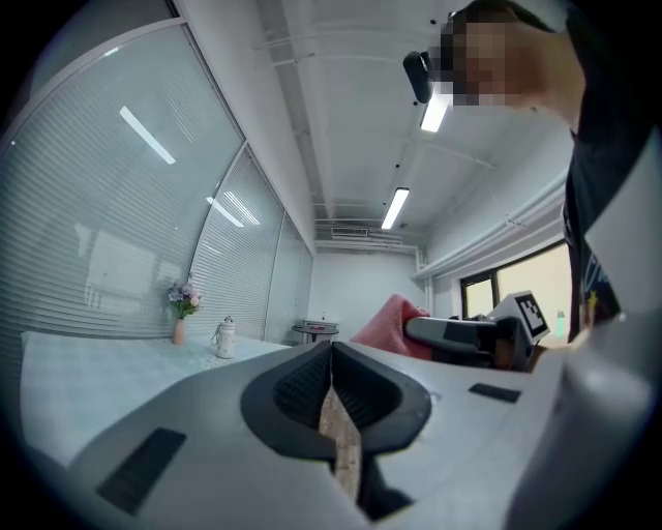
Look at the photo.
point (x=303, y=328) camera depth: 244 centimetres
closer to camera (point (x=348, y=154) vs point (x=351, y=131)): Point (x=351, y=131)
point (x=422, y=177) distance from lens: 237 centimetres
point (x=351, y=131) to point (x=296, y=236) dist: 192 centimetres
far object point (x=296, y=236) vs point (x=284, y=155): Point (x=296, y=236)
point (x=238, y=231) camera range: 122 centimetres
